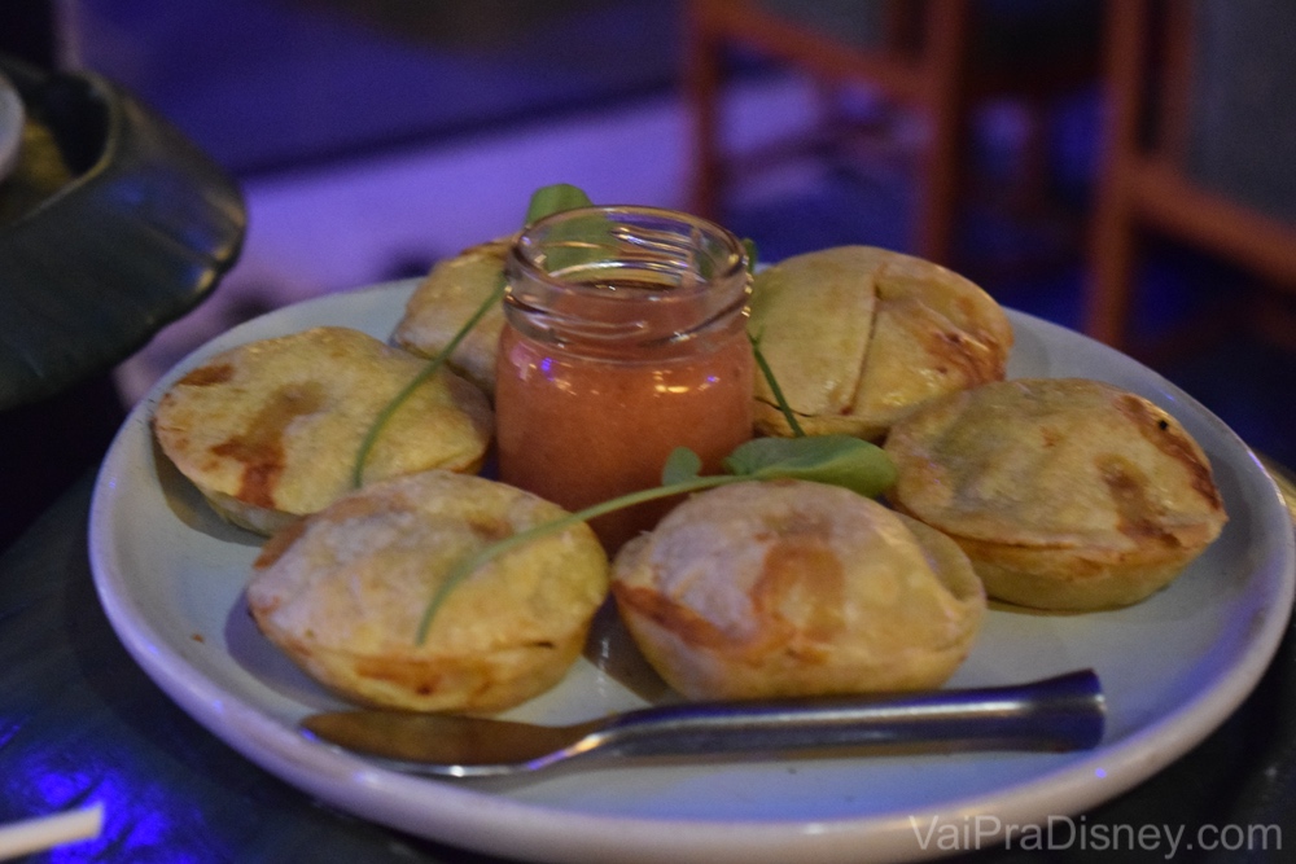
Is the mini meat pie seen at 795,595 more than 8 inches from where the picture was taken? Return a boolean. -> True
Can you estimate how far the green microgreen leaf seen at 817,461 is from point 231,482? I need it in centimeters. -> About 10.8 centimeters, straight-line.
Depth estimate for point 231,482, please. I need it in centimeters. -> About 36.6 centimeters from the camera.
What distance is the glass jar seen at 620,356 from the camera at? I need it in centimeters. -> Roughly 35.7 centimeters from the viewpoint.
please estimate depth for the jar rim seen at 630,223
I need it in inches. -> Looks like 15.0 inches.
